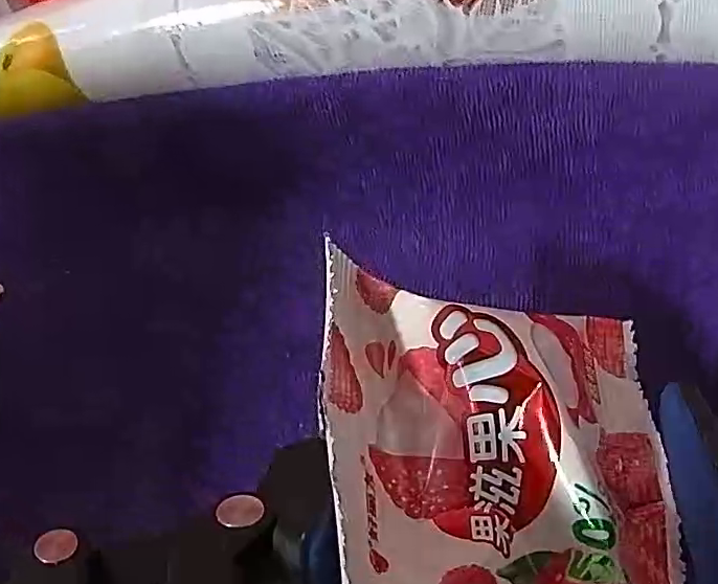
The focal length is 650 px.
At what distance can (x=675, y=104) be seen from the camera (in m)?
0.126

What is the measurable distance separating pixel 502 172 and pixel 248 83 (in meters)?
0.071

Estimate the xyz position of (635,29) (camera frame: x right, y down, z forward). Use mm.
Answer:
(60, -58, 124)

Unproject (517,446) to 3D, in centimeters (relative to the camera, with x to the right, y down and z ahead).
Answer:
(2.6, 2.7, 10.6)

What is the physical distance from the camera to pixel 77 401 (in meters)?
0.184

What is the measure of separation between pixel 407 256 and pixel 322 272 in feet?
0.078

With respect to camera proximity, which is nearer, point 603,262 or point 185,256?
point 603,262

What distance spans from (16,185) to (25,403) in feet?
0.241

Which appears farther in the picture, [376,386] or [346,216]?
[346,216]

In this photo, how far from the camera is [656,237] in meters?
0.130

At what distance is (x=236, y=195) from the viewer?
0.585 ft

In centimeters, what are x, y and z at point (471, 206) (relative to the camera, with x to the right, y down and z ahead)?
(2.7, -2.0, 15.2)

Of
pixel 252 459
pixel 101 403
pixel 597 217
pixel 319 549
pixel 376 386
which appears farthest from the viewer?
pixel 101 403

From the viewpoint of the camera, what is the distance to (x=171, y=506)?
0.531 feet

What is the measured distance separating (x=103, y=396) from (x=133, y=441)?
0.019 meters

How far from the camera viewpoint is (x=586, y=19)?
0.127 meters

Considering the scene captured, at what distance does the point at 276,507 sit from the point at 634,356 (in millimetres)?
83

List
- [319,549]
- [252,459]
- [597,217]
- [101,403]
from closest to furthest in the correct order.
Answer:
[319,549]
[597,217]
[252,459]
[101,403]

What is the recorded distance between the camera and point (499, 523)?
0.100 meters

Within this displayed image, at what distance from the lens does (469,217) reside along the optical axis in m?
0.153

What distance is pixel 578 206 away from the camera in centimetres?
14.0

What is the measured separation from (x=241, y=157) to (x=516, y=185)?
0.246 ft

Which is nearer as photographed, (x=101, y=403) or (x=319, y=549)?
(x=319, y=549)
